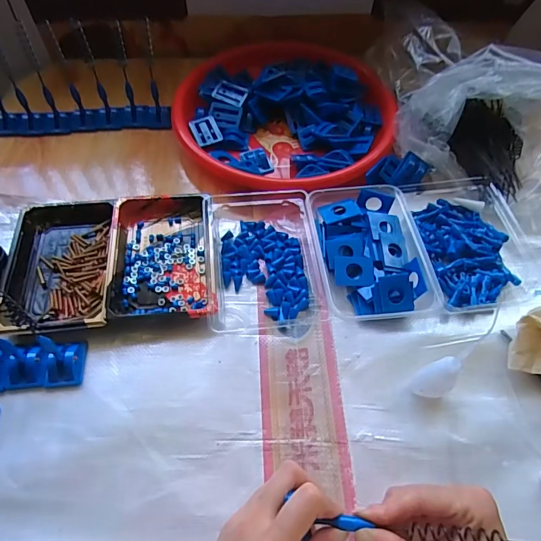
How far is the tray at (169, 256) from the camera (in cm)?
44.8
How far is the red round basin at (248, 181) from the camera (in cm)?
56.3
